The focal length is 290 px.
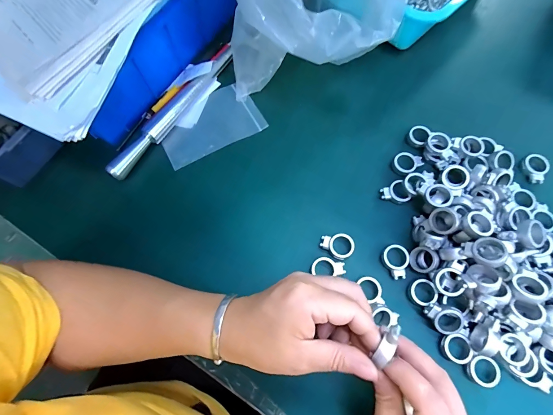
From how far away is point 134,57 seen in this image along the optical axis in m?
0.308

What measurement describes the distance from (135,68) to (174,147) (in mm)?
92

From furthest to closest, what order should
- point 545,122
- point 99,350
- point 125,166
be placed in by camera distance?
point 545,122, point 125,166, point 99,350

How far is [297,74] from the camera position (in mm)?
363

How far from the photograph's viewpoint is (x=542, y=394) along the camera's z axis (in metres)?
0.263

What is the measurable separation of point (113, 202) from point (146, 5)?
0.228m

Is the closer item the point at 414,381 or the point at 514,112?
the point at 414,381

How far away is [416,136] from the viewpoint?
34.8cm

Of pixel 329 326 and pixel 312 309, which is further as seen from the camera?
pixel 329 326

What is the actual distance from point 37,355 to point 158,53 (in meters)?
0.310

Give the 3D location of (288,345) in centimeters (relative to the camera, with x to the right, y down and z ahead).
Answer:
(0.8, 9.4, 20.2)

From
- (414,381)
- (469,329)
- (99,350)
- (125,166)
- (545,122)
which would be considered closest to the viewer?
(414,381)

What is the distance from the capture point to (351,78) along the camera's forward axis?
14.65 inches

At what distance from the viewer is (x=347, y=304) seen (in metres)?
0.208

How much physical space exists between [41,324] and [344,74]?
0.393 meters

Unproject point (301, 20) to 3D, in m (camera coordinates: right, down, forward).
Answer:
(0.022, -0.162, 0.256)

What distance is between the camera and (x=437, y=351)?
0.282m

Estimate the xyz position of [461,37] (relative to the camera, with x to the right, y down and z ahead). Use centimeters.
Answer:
(26.2, -24.1, 41.8)

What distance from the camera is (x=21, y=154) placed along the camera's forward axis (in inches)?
12.72

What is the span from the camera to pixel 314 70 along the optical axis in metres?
0.364

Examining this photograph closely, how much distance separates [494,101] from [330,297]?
14.79 inches

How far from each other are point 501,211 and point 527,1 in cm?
35.7

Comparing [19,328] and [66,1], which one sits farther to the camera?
[66,1]
